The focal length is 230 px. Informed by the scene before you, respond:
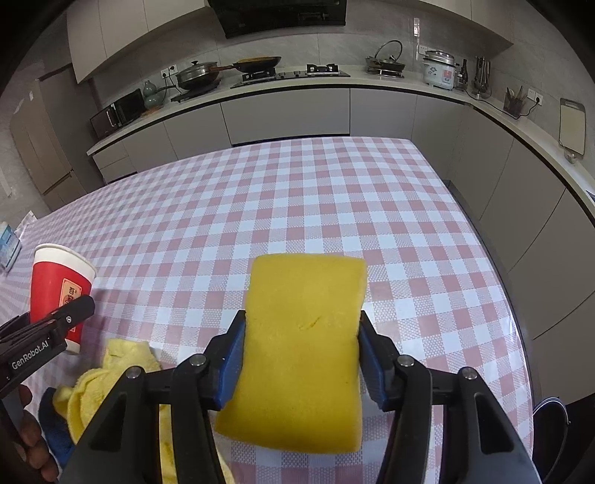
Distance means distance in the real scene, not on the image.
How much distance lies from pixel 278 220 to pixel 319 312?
0.112m

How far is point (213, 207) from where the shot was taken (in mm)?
217

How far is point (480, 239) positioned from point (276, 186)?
161.0 cm

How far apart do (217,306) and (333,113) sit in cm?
137.8

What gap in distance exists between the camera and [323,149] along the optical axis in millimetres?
269

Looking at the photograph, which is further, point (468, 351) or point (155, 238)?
point (155, 238)

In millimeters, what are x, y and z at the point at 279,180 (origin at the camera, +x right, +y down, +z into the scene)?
(-21, -80, 233)

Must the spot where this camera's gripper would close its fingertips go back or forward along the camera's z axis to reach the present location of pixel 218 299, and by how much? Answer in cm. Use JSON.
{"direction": "forward", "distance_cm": 2.2}

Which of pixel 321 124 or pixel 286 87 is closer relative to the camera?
pixel 286 87

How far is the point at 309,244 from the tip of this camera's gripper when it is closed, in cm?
6.4

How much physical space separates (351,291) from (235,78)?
1904mm

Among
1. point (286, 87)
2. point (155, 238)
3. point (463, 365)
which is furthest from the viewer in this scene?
point (286, 87)

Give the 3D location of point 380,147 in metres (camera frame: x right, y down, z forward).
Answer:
(0.109, -0.144, 0.266)

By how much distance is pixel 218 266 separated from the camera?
169 mm

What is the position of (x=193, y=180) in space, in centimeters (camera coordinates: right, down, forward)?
(-13.7, -9.7, 26.0)

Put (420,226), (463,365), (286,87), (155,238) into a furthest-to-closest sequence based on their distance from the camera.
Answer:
1. (286,87)
2. (155,238)
3. (420,226)
4. (463,365)

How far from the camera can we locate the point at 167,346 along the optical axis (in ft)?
0.427

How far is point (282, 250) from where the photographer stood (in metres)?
0.173

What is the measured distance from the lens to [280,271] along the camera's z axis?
114 mm

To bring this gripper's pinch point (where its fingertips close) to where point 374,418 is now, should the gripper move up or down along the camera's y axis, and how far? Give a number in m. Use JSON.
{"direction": "down", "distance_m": 0.051}

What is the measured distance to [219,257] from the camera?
175mm

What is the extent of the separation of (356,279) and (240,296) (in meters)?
0.083

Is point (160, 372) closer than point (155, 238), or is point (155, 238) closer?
point (160, 372)

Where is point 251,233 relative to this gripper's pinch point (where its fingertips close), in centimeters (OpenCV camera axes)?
(-4.1, -5.5, 5.8)

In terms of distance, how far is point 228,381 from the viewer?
2.73 inches

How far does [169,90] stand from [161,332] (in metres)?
2.180

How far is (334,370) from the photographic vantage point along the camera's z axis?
0.085 metres
